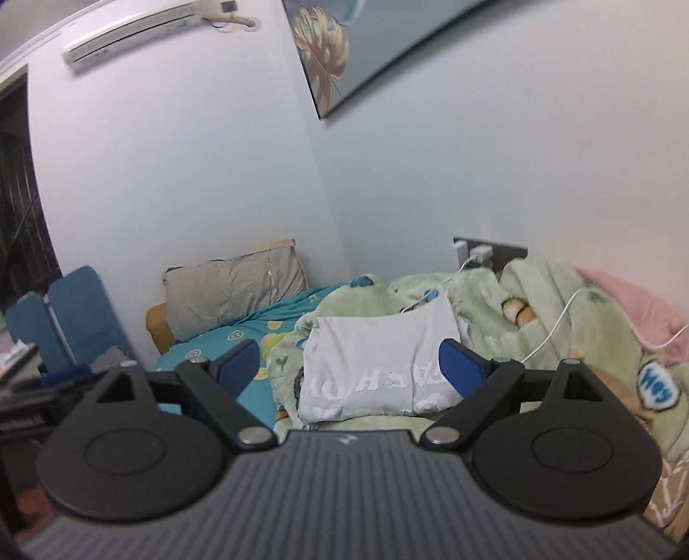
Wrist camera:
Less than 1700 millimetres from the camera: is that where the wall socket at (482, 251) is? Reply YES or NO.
YES
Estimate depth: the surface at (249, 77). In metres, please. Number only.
1.419
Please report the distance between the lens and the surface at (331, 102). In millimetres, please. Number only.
1142
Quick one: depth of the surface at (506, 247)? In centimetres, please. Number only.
66.4
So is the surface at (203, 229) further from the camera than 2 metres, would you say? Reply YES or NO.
NO
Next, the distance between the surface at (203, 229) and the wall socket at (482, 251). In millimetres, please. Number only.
1289
